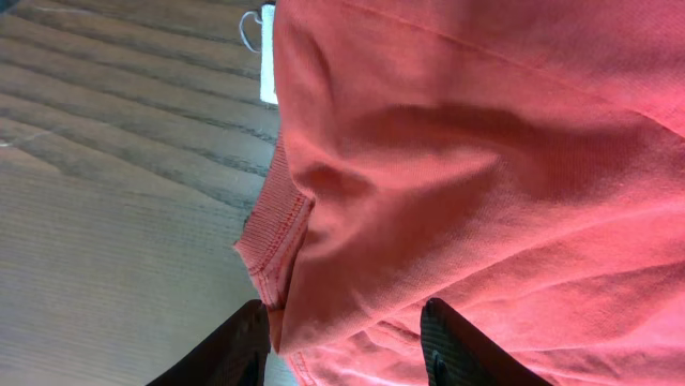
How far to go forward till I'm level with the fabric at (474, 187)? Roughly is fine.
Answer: 3 cm.
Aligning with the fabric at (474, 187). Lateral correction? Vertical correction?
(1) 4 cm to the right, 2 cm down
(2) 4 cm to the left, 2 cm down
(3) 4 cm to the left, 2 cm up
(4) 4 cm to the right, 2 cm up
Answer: (4) 4 cm to the right, 2 cm up
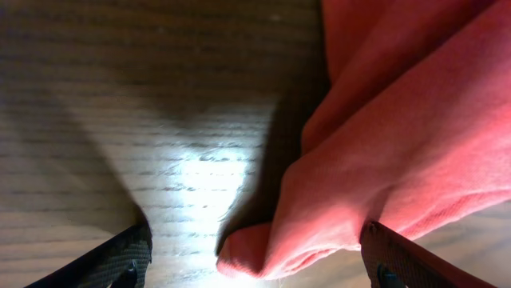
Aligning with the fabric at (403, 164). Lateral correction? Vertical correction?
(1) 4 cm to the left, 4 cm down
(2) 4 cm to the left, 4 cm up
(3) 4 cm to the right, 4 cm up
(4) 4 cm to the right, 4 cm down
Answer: (3) 4 cm to the right, 4 cm up
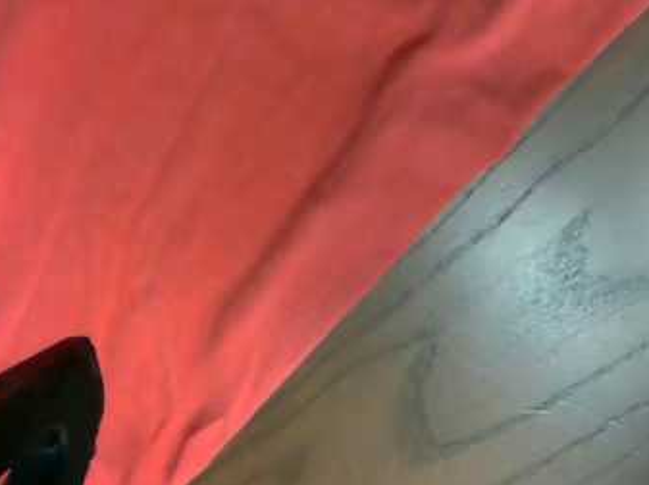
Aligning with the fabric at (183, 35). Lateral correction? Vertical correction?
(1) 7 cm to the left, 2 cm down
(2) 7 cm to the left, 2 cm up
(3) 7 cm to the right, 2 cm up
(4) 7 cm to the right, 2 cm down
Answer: (2) 7 cm to the left, 2 cm up
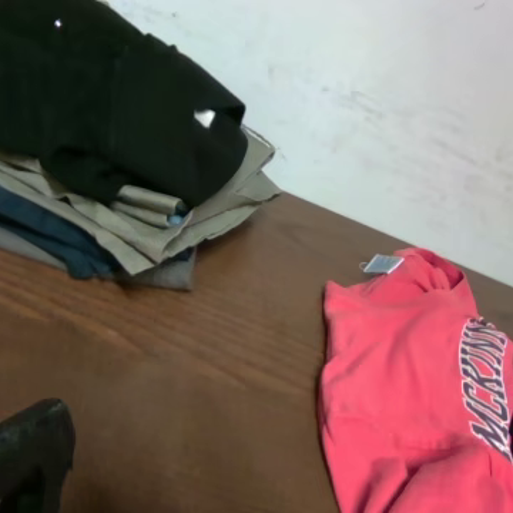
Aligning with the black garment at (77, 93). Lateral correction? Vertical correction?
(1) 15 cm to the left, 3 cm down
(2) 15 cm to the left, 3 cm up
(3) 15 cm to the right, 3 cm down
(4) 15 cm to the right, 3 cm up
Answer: (2) 15 cm to the left, 3 cm up
